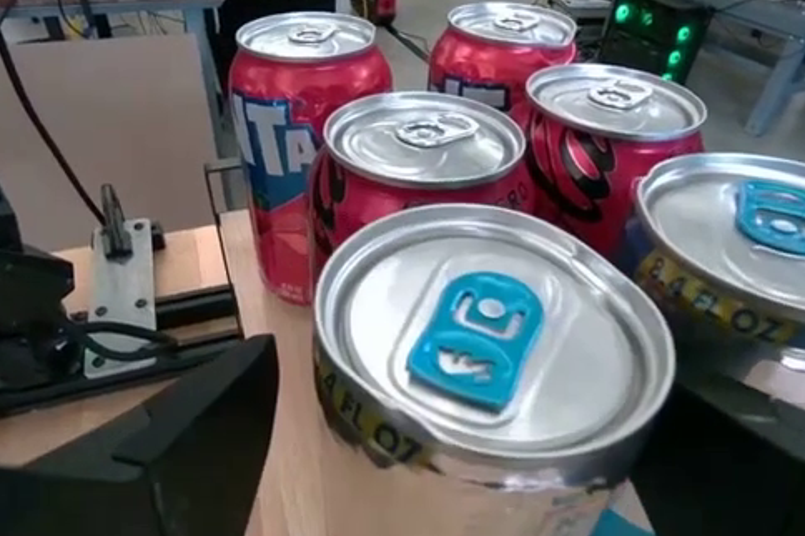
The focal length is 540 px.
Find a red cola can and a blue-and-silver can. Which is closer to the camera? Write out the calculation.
Red cola can: at (424, 148), depth ≈ 13.4 cm
Blue-and-silver can: at (772, 258), depth ≈ 9.2 cm
Depths: 9.2 < 13.4
Answer: blue-and-silver can
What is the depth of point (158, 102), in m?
1.51
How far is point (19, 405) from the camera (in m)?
0.38
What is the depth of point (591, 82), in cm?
17.7
